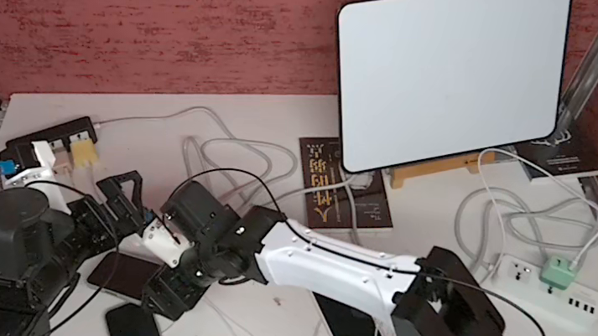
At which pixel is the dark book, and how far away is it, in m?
(338, 198), 1.077 m
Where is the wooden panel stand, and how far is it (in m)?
(398, 178), 1.082 m
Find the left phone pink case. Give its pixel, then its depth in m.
(132, 326), 0.929 m
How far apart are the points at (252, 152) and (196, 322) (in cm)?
35.2
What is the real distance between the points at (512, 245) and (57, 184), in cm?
77.8
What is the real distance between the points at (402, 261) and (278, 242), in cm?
13.9
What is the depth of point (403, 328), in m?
0.543
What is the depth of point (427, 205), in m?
1.077
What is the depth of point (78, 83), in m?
1.238
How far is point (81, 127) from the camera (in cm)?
113.8
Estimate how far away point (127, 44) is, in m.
1.154
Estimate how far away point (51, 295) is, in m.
0.585
